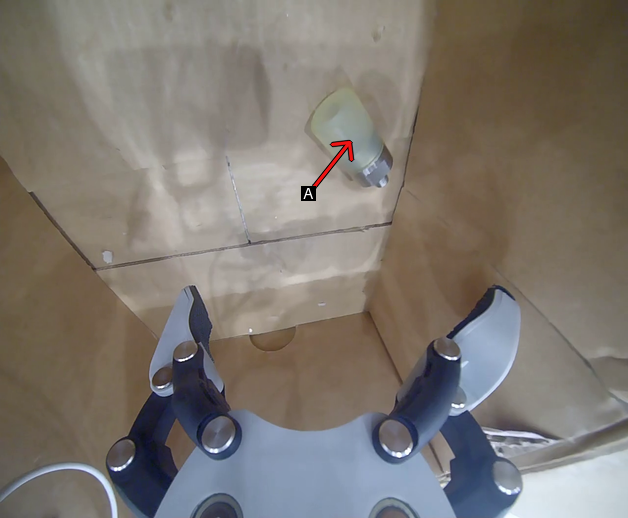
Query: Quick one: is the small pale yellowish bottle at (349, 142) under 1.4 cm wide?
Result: no
